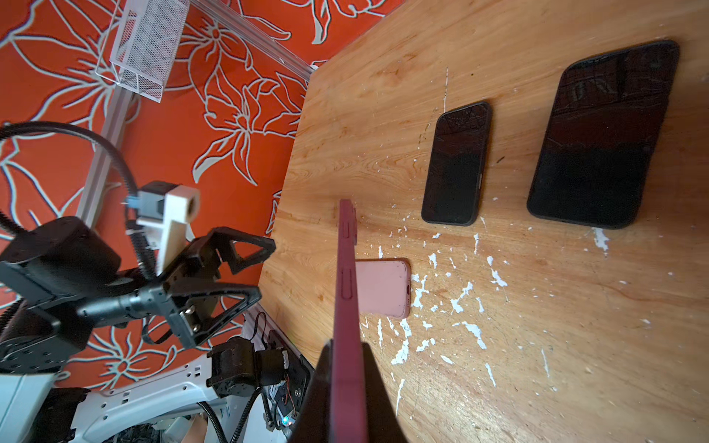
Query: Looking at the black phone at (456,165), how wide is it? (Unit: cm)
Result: Roughly 7.2 cm.
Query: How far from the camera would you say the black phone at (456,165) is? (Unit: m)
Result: Roughly 0.322 m.
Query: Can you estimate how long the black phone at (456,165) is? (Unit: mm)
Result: Roughly 150 mm.
